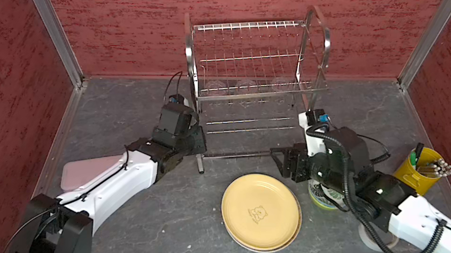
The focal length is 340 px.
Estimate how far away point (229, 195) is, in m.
0.894
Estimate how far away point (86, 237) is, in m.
0.445
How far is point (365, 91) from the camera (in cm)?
120.7
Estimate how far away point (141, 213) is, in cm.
91.7
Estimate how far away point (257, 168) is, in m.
1.006
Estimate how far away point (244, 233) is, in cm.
84.7
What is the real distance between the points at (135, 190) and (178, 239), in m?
0.351
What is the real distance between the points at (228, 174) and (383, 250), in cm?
52.9
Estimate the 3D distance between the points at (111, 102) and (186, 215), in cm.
49.0
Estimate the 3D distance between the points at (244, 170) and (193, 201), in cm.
17.6
